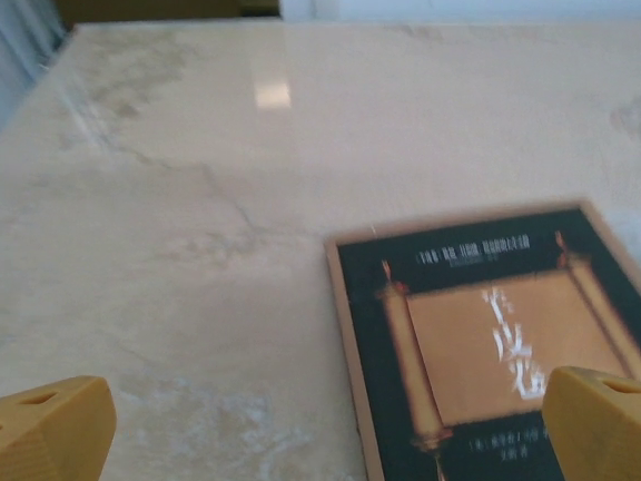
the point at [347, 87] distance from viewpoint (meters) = 0.321
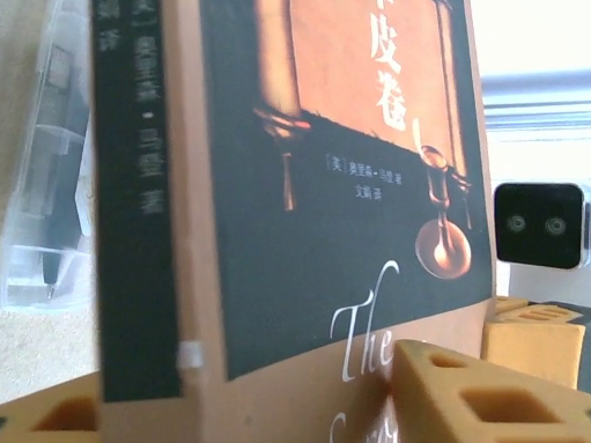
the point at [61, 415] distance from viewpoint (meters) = 0.068
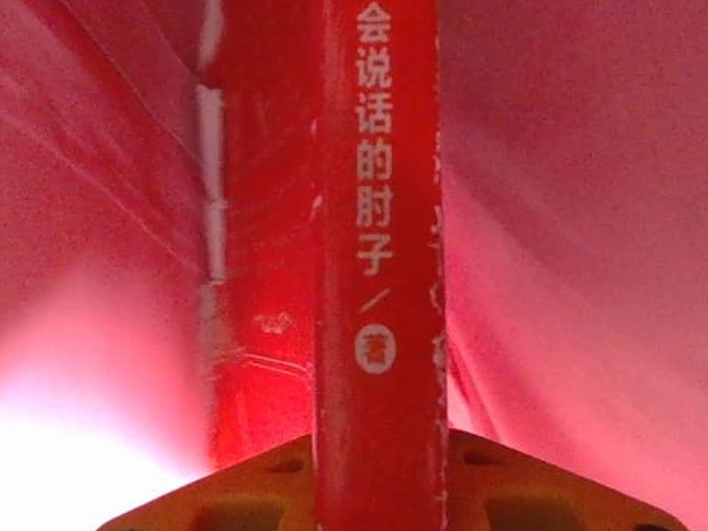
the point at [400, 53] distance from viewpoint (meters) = 0.058
